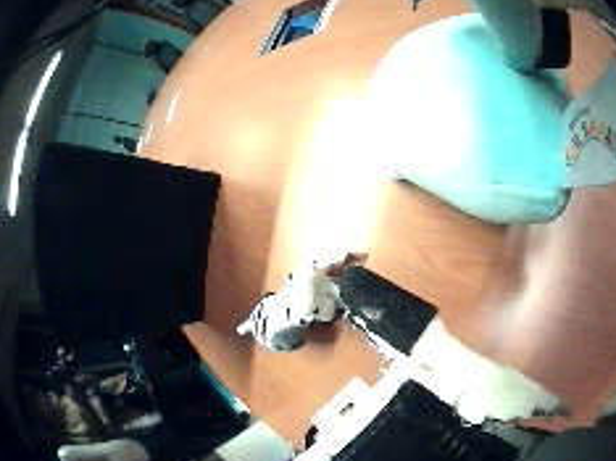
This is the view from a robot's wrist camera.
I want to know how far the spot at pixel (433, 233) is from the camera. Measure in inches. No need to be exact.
Roughly 5 in.
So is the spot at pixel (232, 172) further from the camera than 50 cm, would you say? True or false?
false
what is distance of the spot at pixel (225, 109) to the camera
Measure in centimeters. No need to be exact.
It's about 35 cm away.
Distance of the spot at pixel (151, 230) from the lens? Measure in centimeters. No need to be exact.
Close to 24 cm.
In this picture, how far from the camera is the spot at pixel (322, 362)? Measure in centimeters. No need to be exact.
The camera is 18 cm from the spot at pixel (322, 362).
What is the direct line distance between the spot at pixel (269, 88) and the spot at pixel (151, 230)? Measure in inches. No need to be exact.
Close to 11 in.
